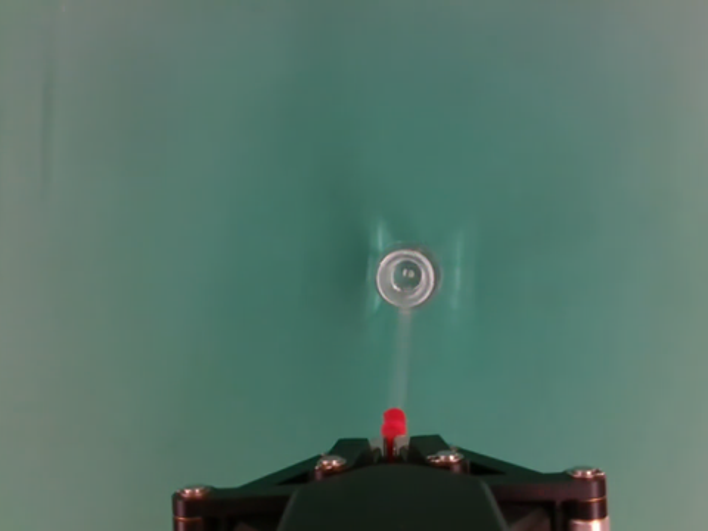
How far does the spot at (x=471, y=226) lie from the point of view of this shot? 0.488 m.
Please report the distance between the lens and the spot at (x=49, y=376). 0.533 m.
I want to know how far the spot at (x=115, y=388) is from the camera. 0.527 m.
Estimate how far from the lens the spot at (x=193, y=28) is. 0.507 m.
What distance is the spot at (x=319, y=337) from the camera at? 0.506 m.
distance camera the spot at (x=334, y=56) 0.495 m.
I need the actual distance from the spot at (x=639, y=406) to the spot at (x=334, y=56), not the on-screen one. 0.342 m.
